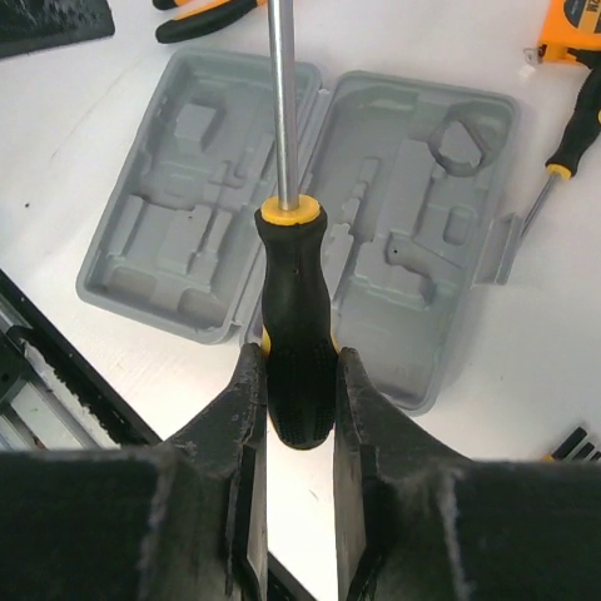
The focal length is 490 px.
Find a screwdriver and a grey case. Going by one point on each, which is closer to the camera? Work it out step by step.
Screwdriver: pixel (298, 344), depth ≈ 12.7 cm
Grey case: pixel (403, 159), depth ≈ 30.5 cm
Compare the depths: 12.7 < 30.5
Answer: screwdriver
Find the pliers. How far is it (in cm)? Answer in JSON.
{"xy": [212, 18], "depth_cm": 36.7}
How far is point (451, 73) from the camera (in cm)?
32.9
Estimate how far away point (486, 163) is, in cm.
30.0
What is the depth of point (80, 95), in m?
0.400
